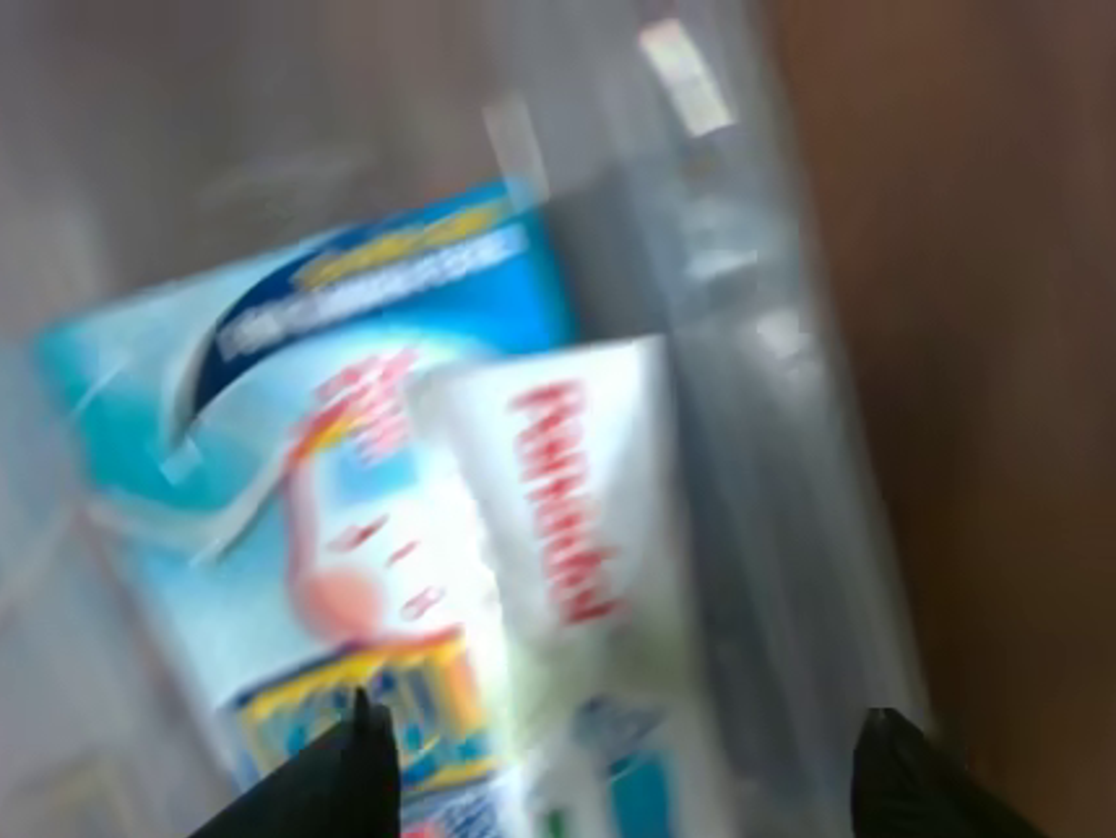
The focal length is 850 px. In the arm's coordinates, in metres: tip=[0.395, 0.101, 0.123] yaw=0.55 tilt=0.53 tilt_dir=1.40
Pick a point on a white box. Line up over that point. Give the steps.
White box: pixel (578, 599)
Where the gripper would land: (475, 618)
Error right in the image ≈ 0.021 m
Error up in the image ≈ 0.004 m
Image right, in the arm's axes = (cos(yaw), sin(yaw)) = (cos(0.55), sin(0.55)) = (0.853, 0.523)
Image up, in the arm's axes = (-sin(yaw), cos(yaw)) = (-0.523, 0.853)
Move = error right × image right + error up × image up = 0.021 × (0.853, 0.523) + 0.004 × (-0.523, 0.853) = (0.016, 0.014) m
New position = tip + move = (0.395, 0.101) + (0.016, 0.014) = (0.411, 0.115) m
Length of the move = √(0.016² + 0.014²) = 0.021 m
Lined up already (within 0.02 m)? 0.021 ≥ 0.02, so no
